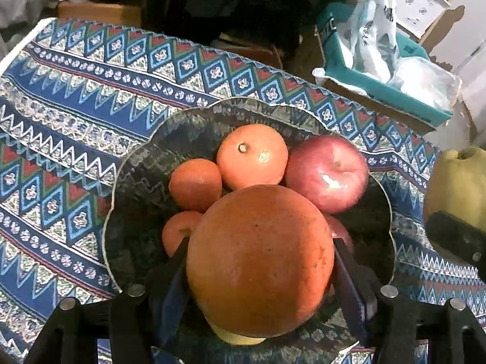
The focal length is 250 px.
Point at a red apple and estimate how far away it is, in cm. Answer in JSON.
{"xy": [326, 174], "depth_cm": 19.3}
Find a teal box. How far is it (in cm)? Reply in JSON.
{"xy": [386, 93], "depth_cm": 43.0}
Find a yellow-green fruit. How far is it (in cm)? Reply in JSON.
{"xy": [239, 340], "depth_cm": 15.0}
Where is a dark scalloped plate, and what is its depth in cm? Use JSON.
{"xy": [132, 183], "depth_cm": 20.6}
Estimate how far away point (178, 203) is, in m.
0.198
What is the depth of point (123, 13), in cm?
50.0
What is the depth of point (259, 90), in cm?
28.3
